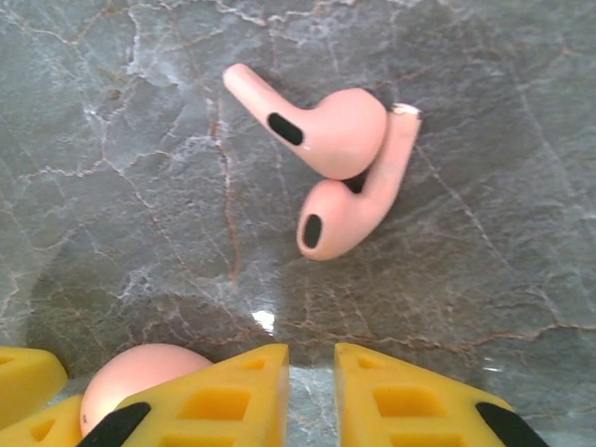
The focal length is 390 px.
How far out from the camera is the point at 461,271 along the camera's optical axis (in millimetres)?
77

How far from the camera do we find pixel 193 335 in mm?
106

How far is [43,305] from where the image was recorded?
0.122m

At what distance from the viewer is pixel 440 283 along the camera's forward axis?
0.261ft

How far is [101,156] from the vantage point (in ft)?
0.317

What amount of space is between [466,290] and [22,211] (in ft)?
0.390

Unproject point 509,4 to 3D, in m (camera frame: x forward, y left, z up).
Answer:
(0.061, -0.035, 0.036)

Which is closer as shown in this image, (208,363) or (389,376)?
(389,376)

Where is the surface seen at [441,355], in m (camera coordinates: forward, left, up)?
(0.085, -0.032, -0.029)

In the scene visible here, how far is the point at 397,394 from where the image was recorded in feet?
0.230

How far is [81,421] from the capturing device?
101 mm

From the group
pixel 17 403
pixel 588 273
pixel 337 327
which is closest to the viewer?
pixel 588 273

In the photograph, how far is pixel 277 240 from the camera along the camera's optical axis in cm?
8.9

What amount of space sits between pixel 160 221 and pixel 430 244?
0.210ft

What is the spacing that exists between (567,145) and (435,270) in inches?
1.29

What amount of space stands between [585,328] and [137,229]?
0.335ft

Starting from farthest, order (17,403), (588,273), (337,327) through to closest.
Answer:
(17,403) > (337,327) > (588,273)

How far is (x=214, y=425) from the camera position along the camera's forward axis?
0.059 meters

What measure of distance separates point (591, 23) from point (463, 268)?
0.153ft

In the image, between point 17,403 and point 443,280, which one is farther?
point 17,403

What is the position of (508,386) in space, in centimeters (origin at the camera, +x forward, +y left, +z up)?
(8.2, -4.5, -3.5)

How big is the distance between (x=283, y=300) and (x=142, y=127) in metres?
0.052

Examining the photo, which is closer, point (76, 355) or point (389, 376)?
point (389, 376)
